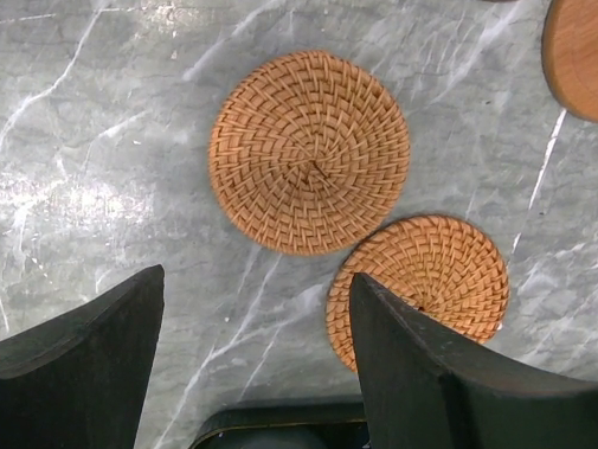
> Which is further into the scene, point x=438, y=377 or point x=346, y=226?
point x=346, y=226
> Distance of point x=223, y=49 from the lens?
205 mm
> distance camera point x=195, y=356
257 mm
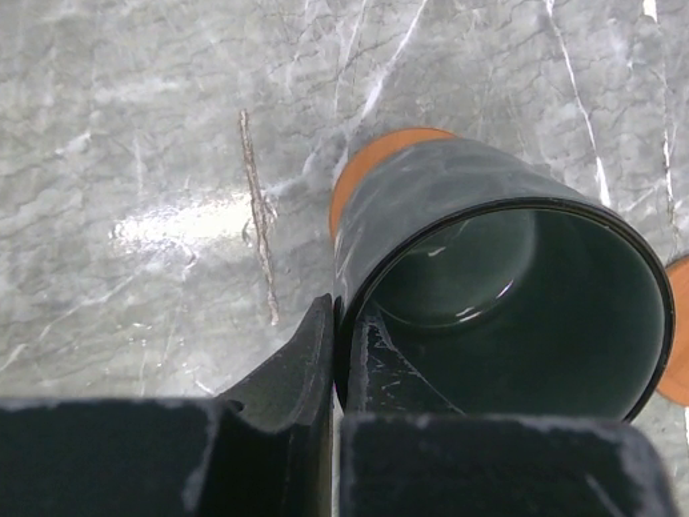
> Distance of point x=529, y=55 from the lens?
263 mm
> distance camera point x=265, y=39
250 mm
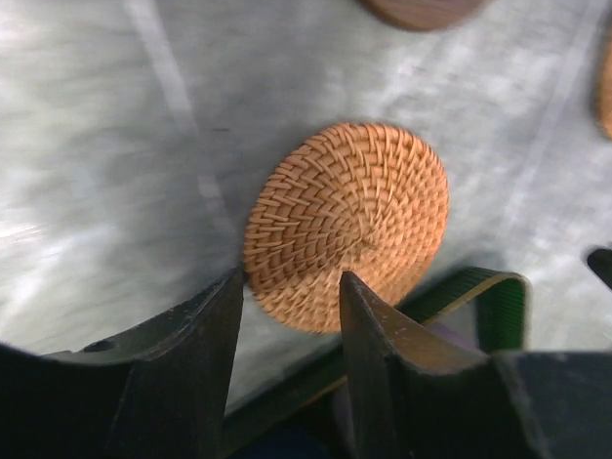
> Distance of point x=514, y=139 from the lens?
188 mm
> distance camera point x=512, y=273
196 mm
